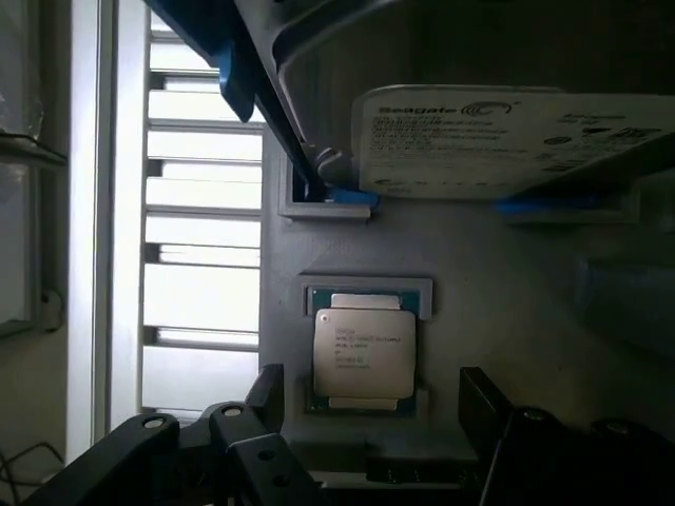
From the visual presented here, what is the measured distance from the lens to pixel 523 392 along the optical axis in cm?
18.4

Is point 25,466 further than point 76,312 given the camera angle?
Yes

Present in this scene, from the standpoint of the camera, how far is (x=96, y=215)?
0.641 feet

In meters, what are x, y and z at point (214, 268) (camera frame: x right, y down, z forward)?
(-0.058, 0.005, 0.196)

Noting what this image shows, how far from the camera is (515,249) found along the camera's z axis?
181 millimetres

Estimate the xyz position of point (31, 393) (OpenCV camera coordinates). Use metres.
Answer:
(-0.796, 0.354, 1.069)

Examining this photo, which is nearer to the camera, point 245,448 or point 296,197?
point 245,448

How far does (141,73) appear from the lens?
0.630 ft

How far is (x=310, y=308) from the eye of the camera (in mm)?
179

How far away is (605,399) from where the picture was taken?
0.596 feet

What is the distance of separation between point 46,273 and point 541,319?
3.822ft

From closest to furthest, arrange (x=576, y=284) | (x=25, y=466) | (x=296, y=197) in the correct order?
1. (x=296, y=197)
2. (x=576, y=284)
3. (x=25, y=466)

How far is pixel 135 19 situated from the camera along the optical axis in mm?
191

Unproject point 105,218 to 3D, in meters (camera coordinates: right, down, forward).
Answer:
(-0.111, -0.019, 0.198)

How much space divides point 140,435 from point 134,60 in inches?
6.91

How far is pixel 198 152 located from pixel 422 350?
13.7 cm

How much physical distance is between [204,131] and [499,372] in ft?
0.571

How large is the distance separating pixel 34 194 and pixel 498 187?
1.114 metres

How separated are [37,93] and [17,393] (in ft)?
2.487

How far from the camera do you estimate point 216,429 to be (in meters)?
0.094

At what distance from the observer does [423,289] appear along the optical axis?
0.570 feet

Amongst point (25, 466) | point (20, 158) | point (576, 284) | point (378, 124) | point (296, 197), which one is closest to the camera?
point (378, 124)
